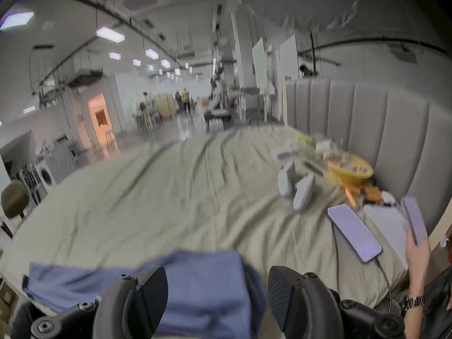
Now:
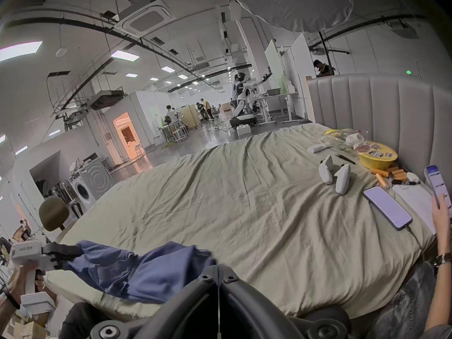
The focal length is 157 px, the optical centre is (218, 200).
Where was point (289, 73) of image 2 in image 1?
[272, 73]
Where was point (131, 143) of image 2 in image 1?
[103, 127]
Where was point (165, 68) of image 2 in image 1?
[150, 52]
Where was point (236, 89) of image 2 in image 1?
[213, 83]
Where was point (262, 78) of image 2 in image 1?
[244, 75]
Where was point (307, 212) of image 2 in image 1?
[252, 230]
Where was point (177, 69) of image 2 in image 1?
[162, 55]
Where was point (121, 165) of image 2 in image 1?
[90, 150]
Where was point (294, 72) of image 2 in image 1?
[277, 73]
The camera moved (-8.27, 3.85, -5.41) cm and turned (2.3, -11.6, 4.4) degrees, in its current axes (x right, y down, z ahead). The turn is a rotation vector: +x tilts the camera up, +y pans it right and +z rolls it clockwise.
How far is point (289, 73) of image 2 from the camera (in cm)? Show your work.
Same point in image 1: (272, 73)
Lens distortion: too large to triangulate
Estimated depth ~ 265.8 cm
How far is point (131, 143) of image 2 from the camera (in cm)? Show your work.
Same point in image 1: (103, 127)
Lens distortion: too large to triangulate
Estimated depth ~ 647.7 cm
